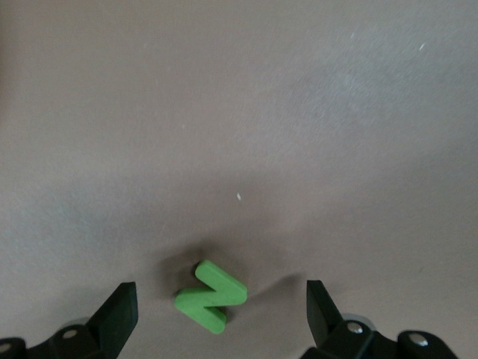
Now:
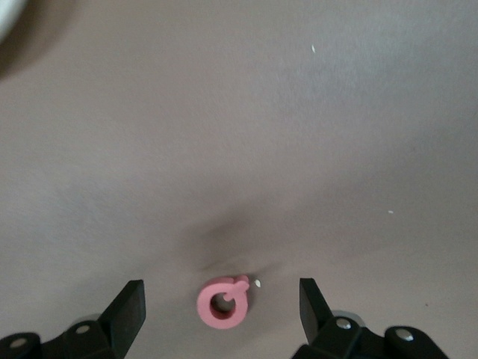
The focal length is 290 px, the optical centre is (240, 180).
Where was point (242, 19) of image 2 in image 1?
[161, 162]
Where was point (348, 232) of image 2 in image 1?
out of view
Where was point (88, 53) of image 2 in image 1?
out of view
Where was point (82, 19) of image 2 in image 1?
out of view
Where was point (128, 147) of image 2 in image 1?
[34, 293]
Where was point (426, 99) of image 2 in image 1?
[365, 255]
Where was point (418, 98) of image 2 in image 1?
[357, 254]
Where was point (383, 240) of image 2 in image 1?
out of view
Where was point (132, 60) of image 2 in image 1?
[41, 201]
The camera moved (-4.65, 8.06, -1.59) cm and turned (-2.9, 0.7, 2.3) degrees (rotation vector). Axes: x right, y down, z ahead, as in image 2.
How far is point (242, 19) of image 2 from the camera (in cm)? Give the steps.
Same point in image 1: (161, 162)
Lens distortion: small
Corrected for the turn = (161, 162) rotated by (2.9, -0.7, -2.3) degrees = (156, 150)
Disparity in y = 150 - 19 = 131 px
Pixels from centre = 150 - 180 = -30 px
Depth = (focal length * move down - pixels from centre * move ahead) / disparity = (290 * 8.06 - (-30) * (-1.59)) / 131 = (2337.4 - 47.7) / 131 = 2289.7 / 131 = 17.5 cm
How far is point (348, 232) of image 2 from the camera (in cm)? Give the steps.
Same point in image 1: out of view, so can't triangulate
Estimated depth ≈ 18.7 cm
